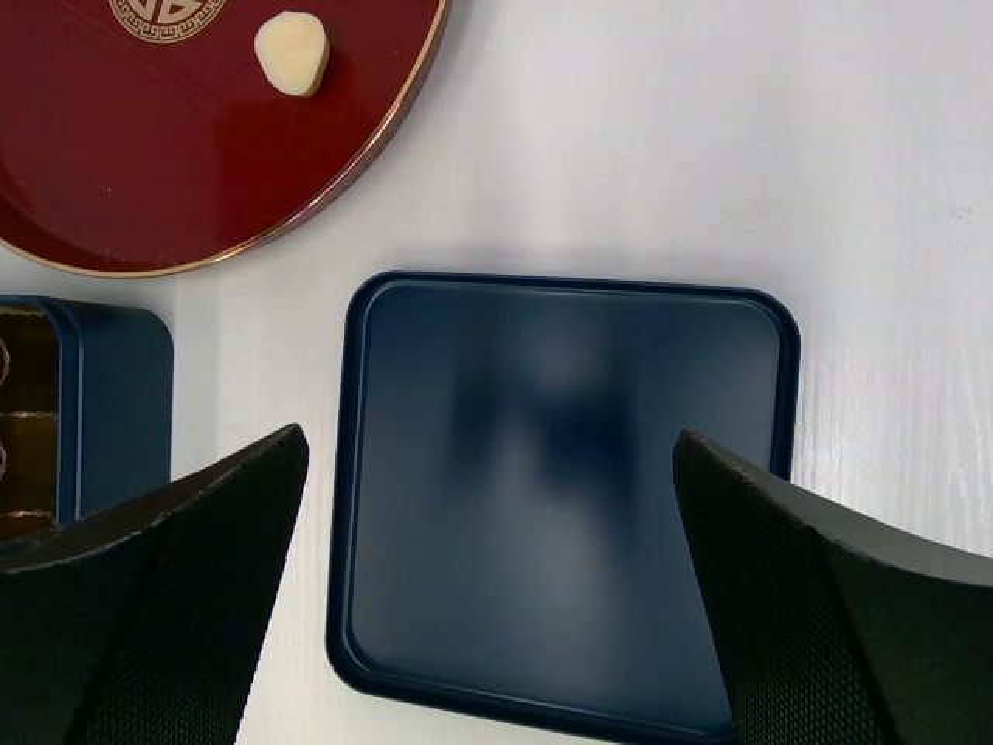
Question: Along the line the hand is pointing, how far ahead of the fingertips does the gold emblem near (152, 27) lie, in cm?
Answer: 22.9 centimeters

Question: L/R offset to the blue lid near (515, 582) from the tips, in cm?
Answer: right 1.0 centimeters

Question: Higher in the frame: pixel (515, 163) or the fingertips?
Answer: pixel (515, 163)

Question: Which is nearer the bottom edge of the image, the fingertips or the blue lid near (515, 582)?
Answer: the blue lid near (515, 582)

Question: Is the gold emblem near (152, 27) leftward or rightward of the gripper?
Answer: left

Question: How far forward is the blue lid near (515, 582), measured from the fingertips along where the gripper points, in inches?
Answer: 0.6 inches

